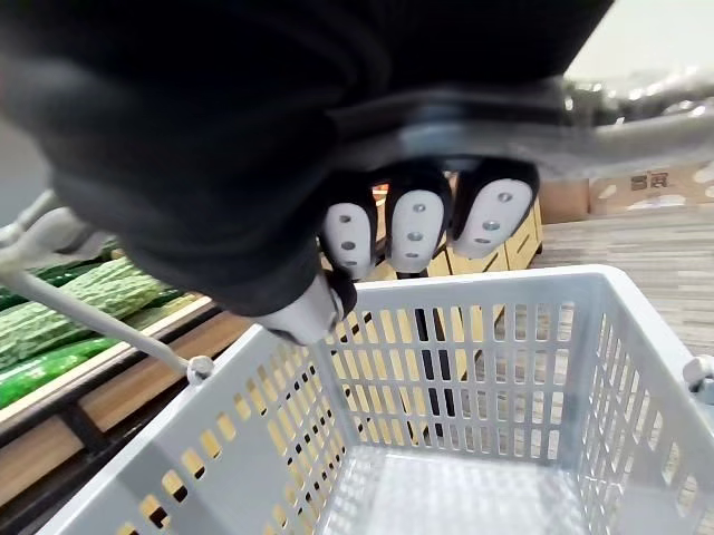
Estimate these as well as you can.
the spot at pixel (209, 513) depth estimate: 192 mm.
extra depth of the spot at pixel (378, 516) over the spot at pixel (288, 268): 216 mm.
lens-to-spot at pixel (306, 284) distance: 82 mm.
